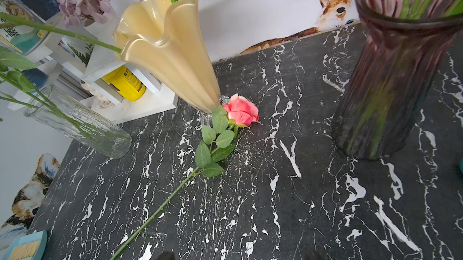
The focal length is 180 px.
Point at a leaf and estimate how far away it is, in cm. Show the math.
Pixel: (202, 158)
Endpoints: (202, 141), (202, 167)
Span in the image = 167 - 141 = 26 px
Physical span ≈ 5.2 cm
Depth = focal length * physical span / span in the image = 180 * 5.2 / 26 = 36.0 cm
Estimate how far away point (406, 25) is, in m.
0.127
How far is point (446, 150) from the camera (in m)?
0.264
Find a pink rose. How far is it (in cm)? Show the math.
Pixel: (242, 112)
Endpoints: (230, 99), (251, 122)
Span in the image = sqrt((251 - 230)^2 + (122 - 99)^2) = 31 px
Physical span ≈ 6.3 cm
Depth = focal length * physical span / span in the image = 180 * 6.3 / 31 = 36.6 cm
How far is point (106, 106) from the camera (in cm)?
63.4
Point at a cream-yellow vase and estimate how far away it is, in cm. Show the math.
Pixel: (184, 64)
Endpoints: (128, 62), (204, 45)
Span in the image = sqrt((204 - 128)^2 + (62 - 45)^2) = 78 px
Physical span ≈ 11.3 cm
Depth = focal length * physical span / span in the image = 180 * 11.3 / 78 = 26.1 cm
